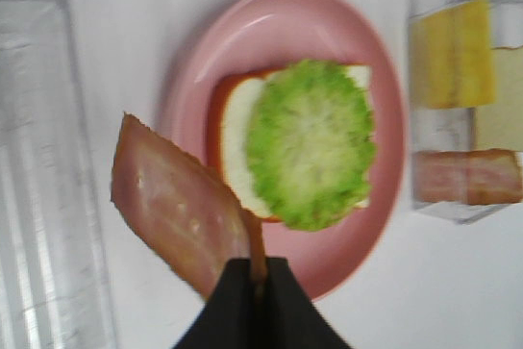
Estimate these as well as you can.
**Question:** Looking at the bacon at x=480, y=176, how wide is it in cm?
**Answer:** I'd estimate 4.3 centimeters.

**Question:** Figure out whether the plate at x=284, y=24 or the bacon at x=480, y=176 is nearer the camera.
**Answer:** Looks like the plate.

